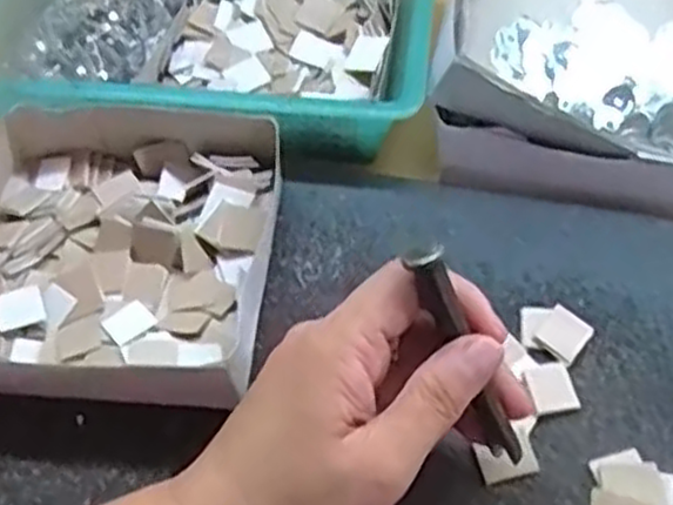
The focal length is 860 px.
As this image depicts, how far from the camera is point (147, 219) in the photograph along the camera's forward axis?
37.6 centimetres

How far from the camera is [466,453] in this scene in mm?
341

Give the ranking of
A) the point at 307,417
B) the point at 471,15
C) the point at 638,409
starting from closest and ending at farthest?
the point at 307,417 < the point at 638,409 < the point at 471,15

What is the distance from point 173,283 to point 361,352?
12.8 centimetres

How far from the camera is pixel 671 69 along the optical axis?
17.70 inches

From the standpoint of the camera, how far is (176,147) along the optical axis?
1.338 feet

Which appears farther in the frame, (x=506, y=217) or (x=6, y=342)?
(x=506, y=217)

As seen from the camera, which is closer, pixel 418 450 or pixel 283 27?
pixel 418 450

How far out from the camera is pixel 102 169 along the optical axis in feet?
1.370

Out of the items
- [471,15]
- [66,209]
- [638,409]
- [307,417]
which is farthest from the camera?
[471,15]

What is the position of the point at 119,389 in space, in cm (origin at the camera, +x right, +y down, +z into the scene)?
(-8.5, 5.4, 33.4)

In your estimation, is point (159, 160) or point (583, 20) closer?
point (159, 160)

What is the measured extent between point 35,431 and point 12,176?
13.3cm

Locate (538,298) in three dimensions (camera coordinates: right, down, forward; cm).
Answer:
(8.9, 2.0, 38.1)

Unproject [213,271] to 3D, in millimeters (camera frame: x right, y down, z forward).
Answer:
(-55, 9, 380)

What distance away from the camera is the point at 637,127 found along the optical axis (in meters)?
0.438

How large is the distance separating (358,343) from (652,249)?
18.5 centimetres

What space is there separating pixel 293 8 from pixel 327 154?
10.1 centimetres

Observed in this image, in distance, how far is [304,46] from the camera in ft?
1.566

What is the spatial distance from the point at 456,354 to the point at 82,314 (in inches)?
6.77

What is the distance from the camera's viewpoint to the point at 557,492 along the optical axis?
1.094 ft

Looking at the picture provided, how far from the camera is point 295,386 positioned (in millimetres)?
280

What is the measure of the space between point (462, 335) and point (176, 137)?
0.186 meters
